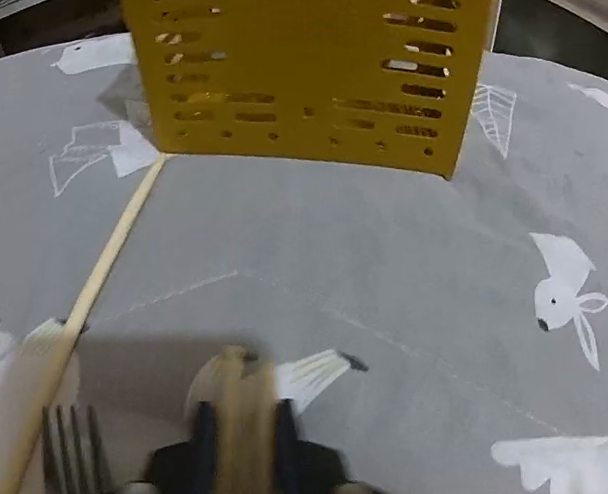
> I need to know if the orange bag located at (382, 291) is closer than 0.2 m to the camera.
not visible
> Can you see a fork?
yes
> Work out how far the surface at (349, 401) is from the camera's viewpoint. [metres]
0.124
> how about the surface at (72, 368), is it farther than 0.22 m from the camera
no
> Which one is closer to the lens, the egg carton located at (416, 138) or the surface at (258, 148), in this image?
egg carton not found
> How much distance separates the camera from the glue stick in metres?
can't see any glue stick
> Give the pixel coordinates of the long wooden stick.
(96, 290)
> Please estimate how far the surface at (237, 475) lies from the yellow slotted utensil basket located at (303, 32). [metres]
0.162
